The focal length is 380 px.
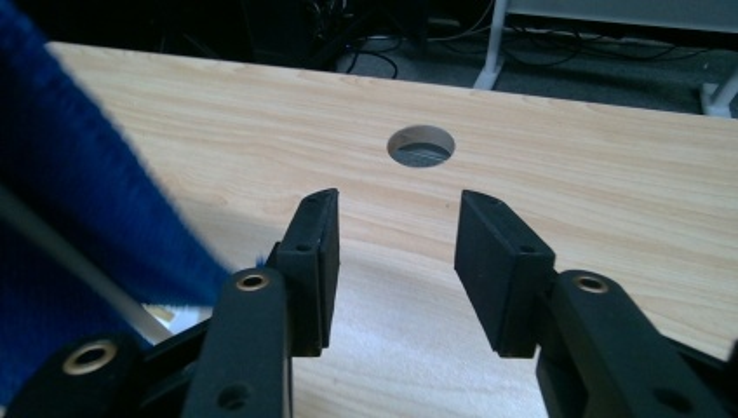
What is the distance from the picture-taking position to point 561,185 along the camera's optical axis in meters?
0.242

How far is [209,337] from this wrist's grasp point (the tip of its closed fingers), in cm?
6.5

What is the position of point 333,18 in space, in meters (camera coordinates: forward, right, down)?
(1.596, -0.148, -0.806)

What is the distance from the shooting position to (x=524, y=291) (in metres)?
0.075

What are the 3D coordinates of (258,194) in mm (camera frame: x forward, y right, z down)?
(265, -77, -10)

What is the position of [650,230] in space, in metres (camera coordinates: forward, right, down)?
(0.213, 0.160, 0.013)

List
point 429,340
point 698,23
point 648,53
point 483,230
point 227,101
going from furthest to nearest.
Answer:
point 648,53
point 698,23
point 227,101
point 429,340
point 483,230

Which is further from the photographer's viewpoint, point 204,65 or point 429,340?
point 204,65

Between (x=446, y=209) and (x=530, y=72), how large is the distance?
4.899 ft

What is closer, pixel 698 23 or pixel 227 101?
pixel 227 101

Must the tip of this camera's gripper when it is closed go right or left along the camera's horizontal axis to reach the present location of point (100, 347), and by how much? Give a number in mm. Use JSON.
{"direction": "left", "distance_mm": 51}

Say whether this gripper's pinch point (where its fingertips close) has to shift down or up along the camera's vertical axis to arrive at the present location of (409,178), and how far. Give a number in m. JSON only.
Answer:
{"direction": "up", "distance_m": 0.027}

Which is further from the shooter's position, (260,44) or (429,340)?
(260,44)

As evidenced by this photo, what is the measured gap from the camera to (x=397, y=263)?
0.215 meters

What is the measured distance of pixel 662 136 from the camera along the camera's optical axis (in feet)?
0.862

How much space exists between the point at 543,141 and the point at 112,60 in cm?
48.1

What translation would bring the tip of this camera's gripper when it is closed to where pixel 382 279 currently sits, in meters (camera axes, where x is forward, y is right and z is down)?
(0.097, -0.001, 0.033)

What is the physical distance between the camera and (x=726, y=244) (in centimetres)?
20.2

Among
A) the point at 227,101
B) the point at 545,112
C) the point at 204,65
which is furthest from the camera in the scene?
the point at 204,65

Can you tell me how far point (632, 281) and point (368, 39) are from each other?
6.059 ft

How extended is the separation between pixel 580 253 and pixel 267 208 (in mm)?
193

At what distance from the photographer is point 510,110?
30.1 centimetres

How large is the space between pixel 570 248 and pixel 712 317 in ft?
0.218

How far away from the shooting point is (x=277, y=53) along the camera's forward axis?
152.2 centimetres

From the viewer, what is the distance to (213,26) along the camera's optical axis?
136.5 cm

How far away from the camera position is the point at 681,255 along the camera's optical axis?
20.1 cm

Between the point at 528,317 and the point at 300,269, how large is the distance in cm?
4.7
